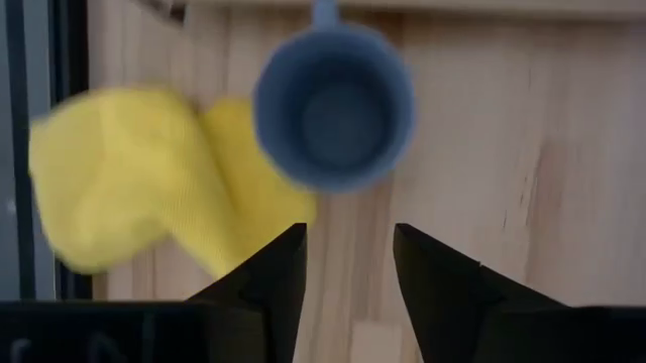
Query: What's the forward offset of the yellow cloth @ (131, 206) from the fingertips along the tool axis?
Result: 10 cm
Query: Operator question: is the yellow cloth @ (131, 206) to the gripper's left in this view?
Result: yes
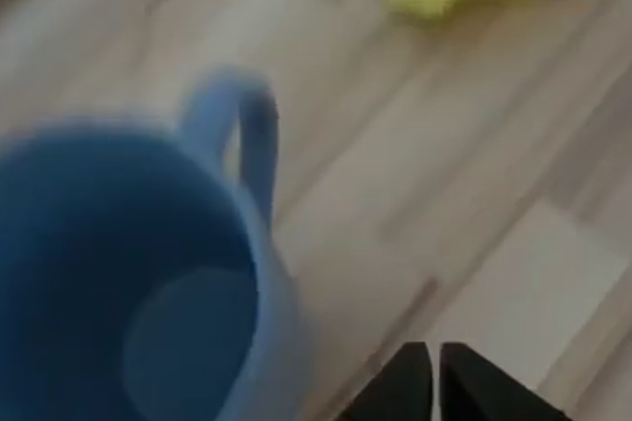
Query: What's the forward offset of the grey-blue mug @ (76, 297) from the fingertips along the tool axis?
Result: 7 cm
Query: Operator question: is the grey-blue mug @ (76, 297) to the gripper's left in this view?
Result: yes
